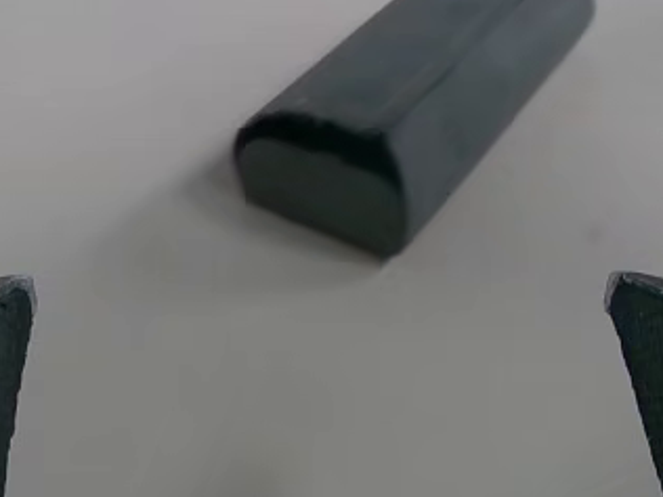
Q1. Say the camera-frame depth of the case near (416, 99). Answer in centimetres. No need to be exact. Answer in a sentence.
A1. The case near (416, 99) sits 24 centimeters from the camera.

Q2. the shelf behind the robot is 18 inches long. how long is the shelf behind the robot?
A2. 18 inches

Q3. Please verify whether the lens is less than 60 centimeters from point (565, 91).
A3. yes

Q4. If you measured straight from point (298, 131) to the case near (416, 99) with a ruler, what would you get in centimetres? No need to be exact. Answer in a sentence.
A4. The vector from point (298, 131) to the case near (416, 99) has a length of 3 centimeters.

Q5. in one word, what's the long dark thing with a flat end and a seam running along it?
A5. case

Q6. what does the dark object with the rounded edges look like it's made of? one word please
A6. plastic

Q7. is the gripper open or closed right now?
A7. it's open

